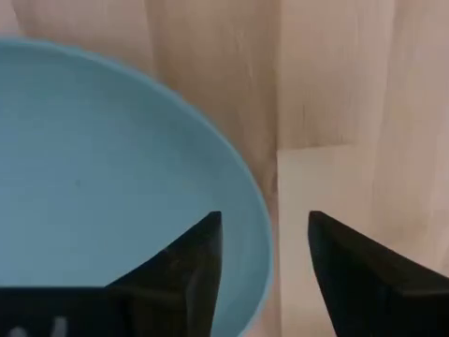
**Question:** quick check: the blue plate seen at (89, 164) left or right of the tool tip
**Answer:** left

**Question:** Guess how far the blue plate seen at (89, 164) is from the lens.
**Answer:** ~12.3 cm

